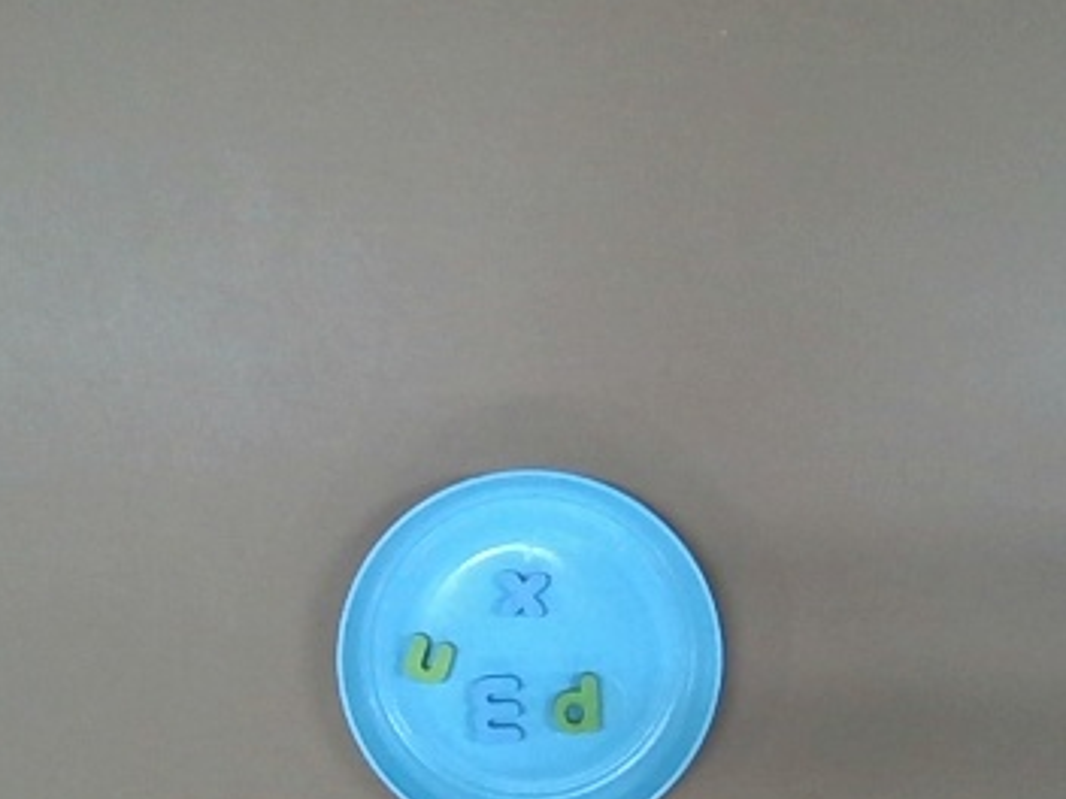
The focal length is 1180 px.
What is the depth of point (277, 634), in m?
0.63
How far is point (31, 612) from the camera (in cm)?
62.5
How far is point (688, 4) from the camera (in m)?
0.60
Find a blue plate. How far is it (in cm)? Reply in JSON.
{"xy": [528, 649], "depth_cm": 63.0}
